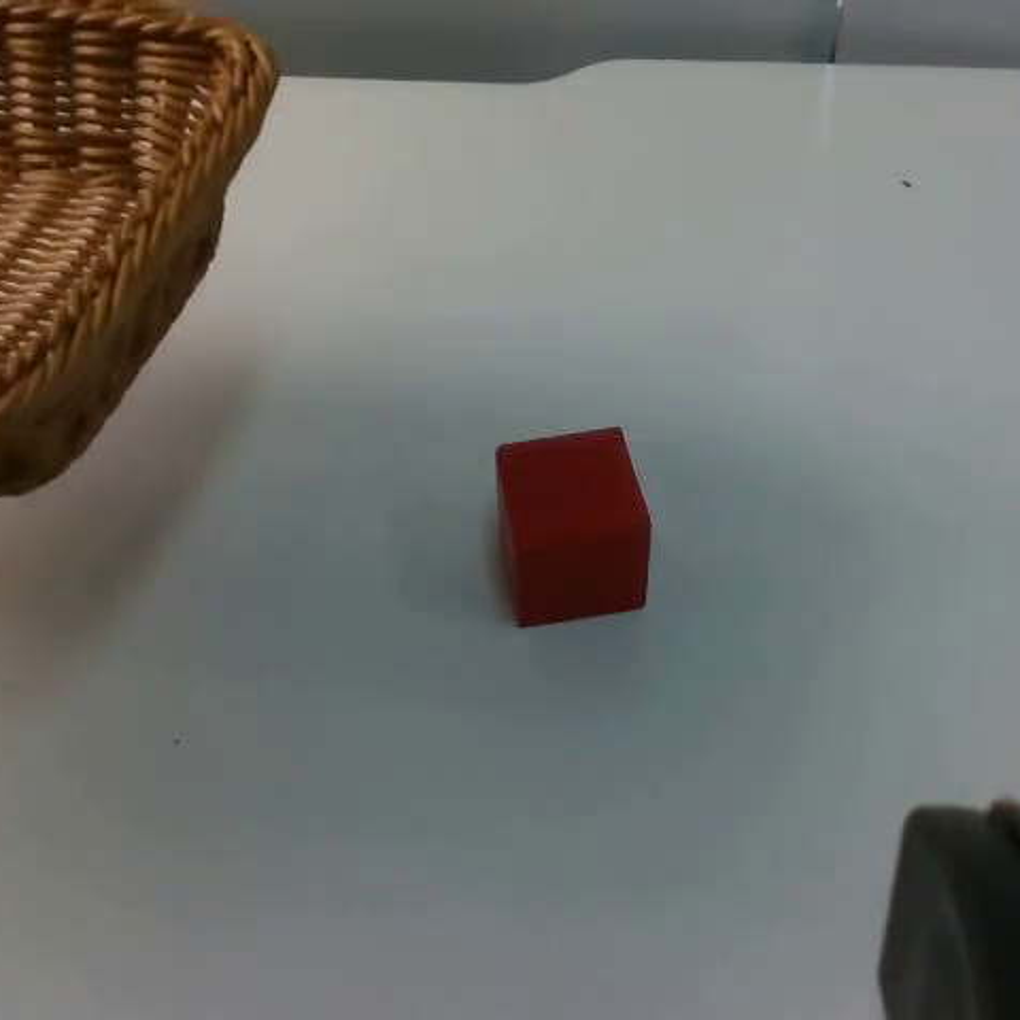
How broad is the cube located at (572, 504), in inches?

approx. 2.1 inches

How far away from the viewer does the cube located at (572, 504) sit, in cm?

approx. 46.5 centimetres

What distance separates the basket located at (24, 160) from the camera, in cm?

approx. 51.6 centimetres

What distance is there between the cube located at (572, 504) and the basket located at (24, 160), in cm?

approx. 25.9 centimetres

